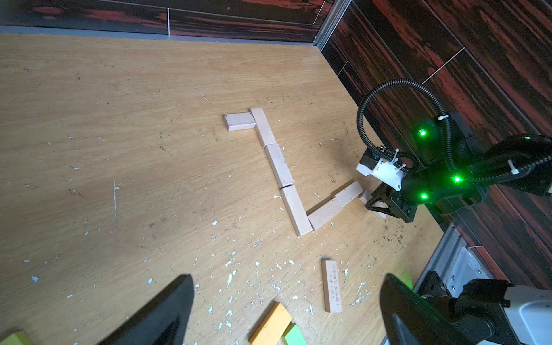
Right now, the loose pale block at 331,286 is 29 cm from the gripper tips.
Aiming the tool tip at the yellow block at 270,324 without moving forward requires 2 cm to the left and 21 cm down.
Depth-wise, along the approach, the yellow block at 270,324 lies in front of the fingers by 9 cm.
